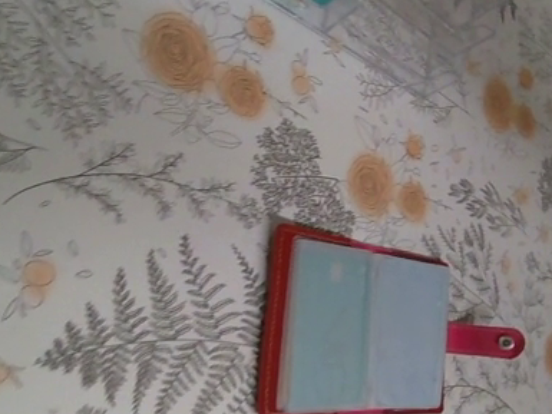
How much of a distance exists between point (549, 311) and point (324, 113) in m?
0.290

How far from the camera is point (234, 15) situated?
0.310 m

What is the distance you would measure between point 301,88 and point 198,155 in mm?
85

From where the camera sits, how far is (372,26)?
38.0 cm

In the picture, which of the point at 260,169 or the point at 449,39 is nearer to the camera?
the point at 260,169

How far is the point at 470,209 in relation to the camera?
427 mm

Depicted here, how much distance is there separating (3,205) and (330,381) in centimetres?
19.2

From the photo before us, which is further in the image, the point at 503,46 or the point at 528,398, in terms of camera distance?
the point at 503,46

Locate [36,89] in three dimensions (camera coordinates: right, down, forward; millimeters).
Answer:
(-102, -50, 239)

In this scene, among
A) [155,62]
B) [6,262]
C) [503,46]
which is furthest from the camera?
[503,46]

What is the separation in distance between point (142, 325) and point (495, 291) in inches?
11.61

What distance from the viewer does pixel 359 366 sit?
323 mm

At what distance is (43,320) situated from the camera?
22.7 centimetres

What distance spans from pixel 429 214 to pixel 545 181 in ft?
0.562

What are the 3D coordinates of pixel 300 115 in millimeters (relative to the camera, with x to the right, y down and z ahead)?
(14, -53, 331)

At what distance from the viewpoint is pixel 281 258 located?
29.8cm

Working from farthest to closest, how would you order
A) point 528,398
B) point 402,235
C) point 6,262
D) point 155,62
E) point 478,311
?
1. point 528,398
2. point 478,311
3. point 402,235
4. point 155,62
5. point 6,262

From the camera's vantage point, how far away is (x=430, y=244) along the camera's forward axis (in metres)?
0.392

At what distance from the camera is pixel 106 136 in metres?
0.256

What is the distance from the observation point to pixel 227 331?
28.1 centimetres

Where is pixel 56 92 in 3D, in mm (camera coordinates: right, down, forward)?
(-96, -50, 244)

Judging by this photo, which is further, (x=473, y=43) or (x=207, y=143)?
(x=473, y=43)

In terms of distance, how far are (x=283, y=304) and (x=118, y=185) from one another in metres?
0.106
